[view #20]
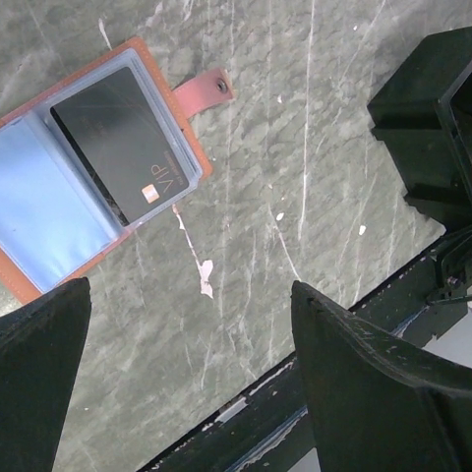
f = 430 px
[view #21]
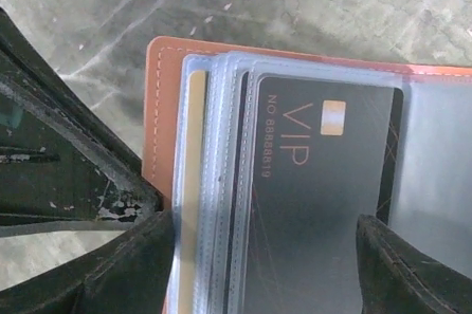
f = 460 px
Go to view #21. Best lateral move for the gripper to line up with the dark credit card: right.
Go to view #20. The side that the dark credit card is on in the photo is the left.
